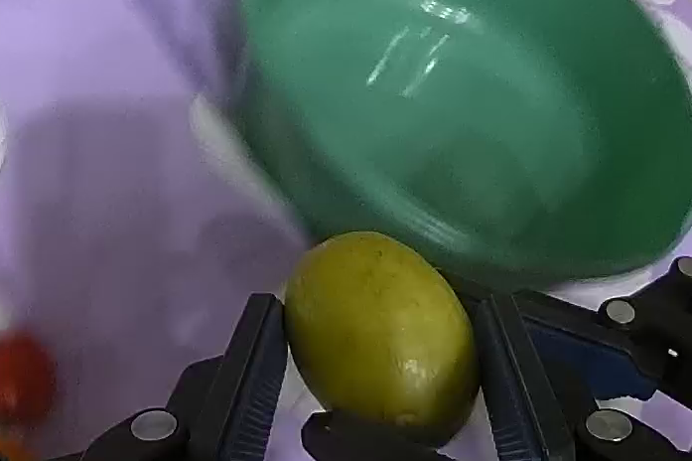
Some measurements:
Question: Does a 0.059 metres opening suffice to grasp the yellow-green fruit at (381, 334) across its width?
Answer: Yes

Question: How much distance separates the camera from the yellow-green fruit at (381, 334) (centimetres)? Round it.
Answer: I'd say 10 centimetres.

